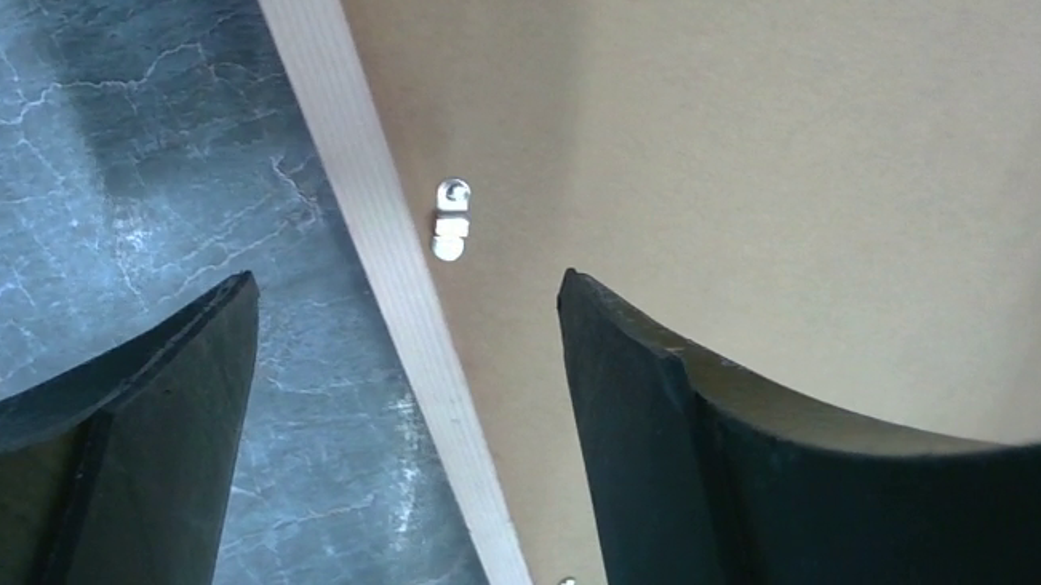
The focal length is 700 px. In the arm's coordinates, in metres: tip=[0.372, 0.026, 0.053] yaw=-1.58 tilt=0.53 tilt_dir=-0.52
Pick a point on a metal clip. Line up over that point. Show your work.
Metal clip: at (451, 192)
Going straight down, the gripper lands at: (373, 220)
Gap right in the image: about 0.023 m
Gap up in the image: about 0.003 m
Image right, in the arm's axes = (cos(yaw), sin(yaw)) = (cos(-1.58), sin(-1.58)) = (-0.009, -1.000)
Image up, in the arm's axes = (-sin(yaw), cos(yaw)) = (1.000, -0.009)
Move = gap right * image right + gap up * image up = 0.023 * (-0.009, -1.000) + 0.003 * (1.000, -0.009) = (0.003, -0.023) m
Target = tip + move = (0.372, 0.026) + (0.003, -0.023) = (0.375, 0.003) m
Distance to move = sqrt(0.003^2 + (-0.023)^2) = 0.023 m
Lined up already (within 0.02 m)? 0.023 >= 0.02, so no
